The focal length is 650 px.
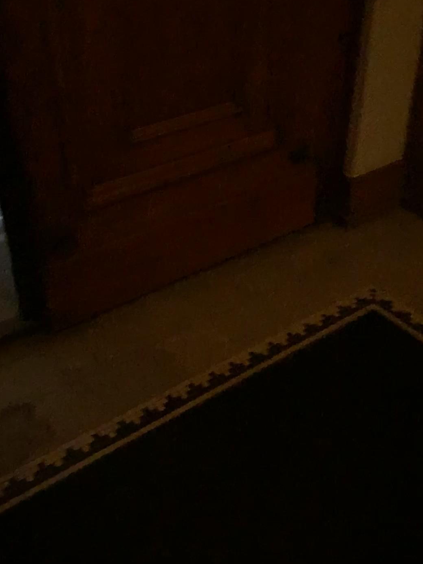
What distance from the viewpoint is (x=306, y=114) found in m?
2.36

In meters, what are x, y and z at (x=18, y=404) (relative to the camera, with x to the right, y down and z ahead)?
(-0.56, 0.36, 1.93)

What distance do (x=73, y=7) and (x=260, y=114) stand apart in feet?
2.62

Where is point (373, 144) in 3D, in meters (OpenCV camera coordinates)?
(0.65, -0.55, 2.58)

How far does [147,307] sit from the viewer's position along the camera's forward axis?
2.28 meters

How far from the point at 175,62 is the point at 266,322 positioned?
0.90m

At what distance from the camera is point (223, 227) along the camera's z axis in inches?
94.5

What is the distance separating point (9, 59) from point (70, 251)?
644 mm

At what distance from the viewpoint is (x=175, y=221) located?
2.25 meters

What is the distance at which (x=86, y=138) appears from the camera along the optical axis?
189 centimetres

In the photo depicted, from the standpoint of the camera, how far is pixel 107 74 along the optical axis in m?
1.82

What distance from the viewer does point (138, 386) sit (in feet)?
6.51

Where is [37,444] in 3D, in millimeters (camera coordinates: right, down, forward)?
(-478, 444, 1814)

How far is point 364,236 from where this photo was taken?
104 inches

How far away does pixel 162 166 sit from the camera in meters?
2.11
